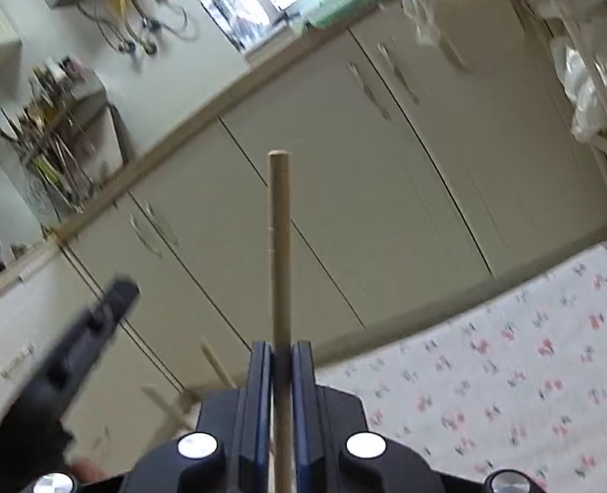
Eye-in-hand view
Q1. I'd like to know which is nearer the camera: the spot at pixel (512, 376) or the spot at pixel (286, 91).
A1. the spot at pixel (512, 376)

Q2. Guess how far the spot at pixel (188, 42) is from the lens. Answer in mm.
A2. around 1522 mm

Q3. Could you estimate how far the spot at pixel (312, 320) is from the camera in mm?
A3. around 1269 mm

